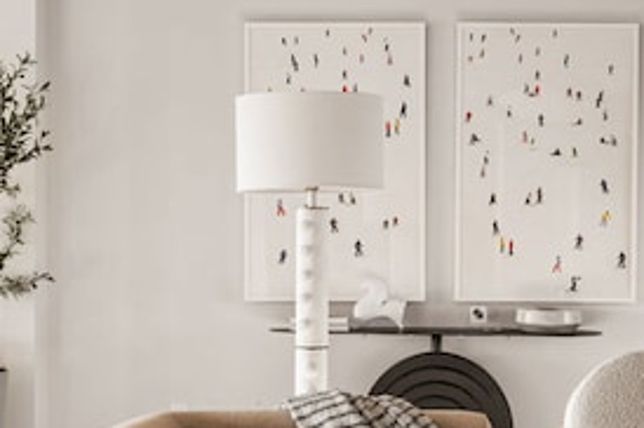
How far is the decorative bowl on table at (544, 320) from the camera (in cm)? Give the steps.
Endpoints: (514, 320), (582, 320)
Physical size ≈ 30.5 cm
Apparent size = 582 − 514 = 68 px
Focal length ≈ 1350 px
Distance from the camera = focal length × physical size ÷ apparent size = 1350 × 30.5 ÷ 68 = 605.5 cm
